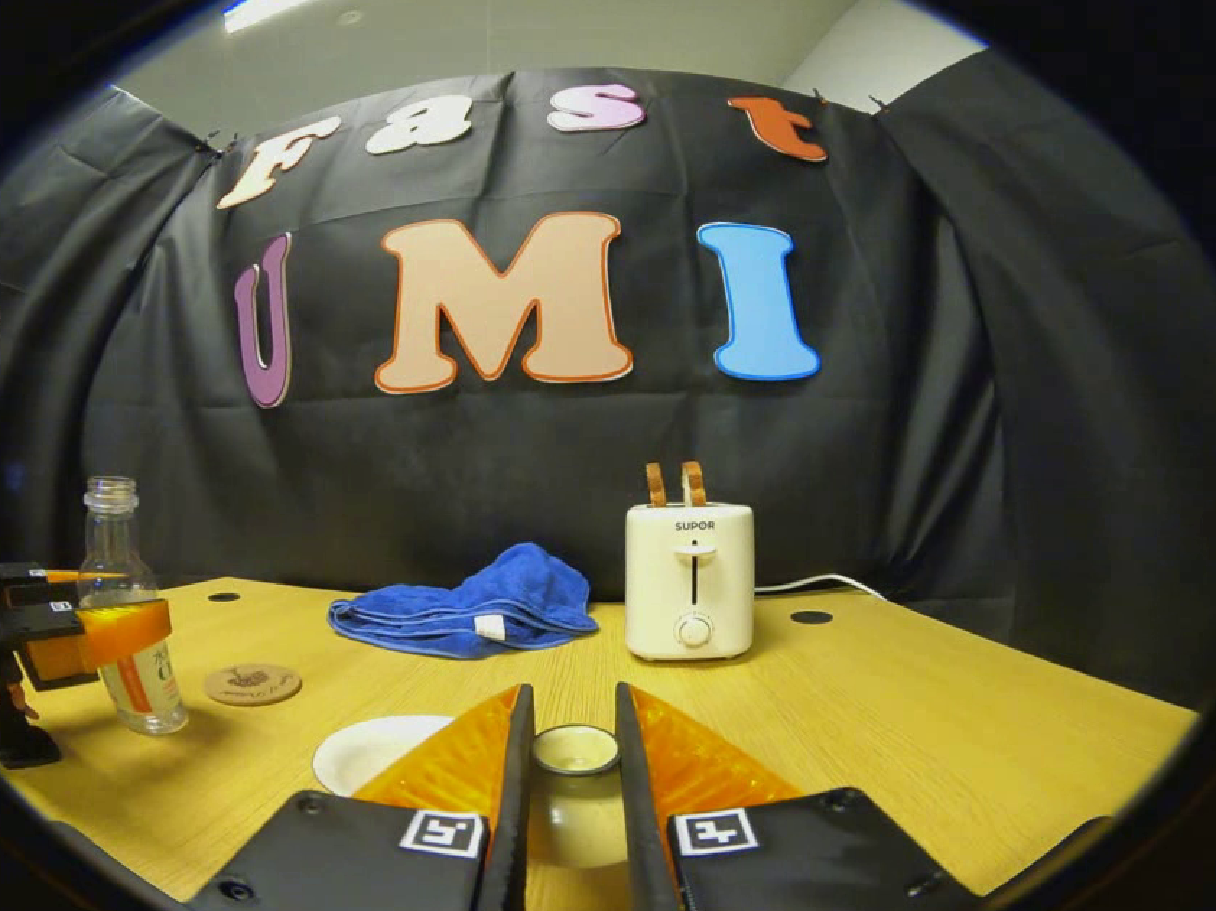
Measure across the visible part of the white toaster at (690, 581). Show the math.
Physical size ≈ 13.0 cm
Endpoints: (626, 581), (753, 581)
Size in pixels = 753 − 626 = 127 px
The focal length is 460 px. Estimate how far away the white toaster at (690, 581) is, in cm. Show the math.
Depth = focal length × physical size ÷ size in pixels = 460 × 13.0 ÷ 127 = 47.1 cm
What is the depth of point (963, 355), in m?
0.528
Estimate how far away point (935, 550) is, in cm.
58.5
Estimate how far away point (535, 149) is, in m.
0.651
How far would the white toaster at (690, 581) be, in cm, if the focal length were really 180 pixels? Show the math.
Depth = focal length × physical size ÷ size in pixels = 180 × 13.0 ÷ 127 = 18.4 cm
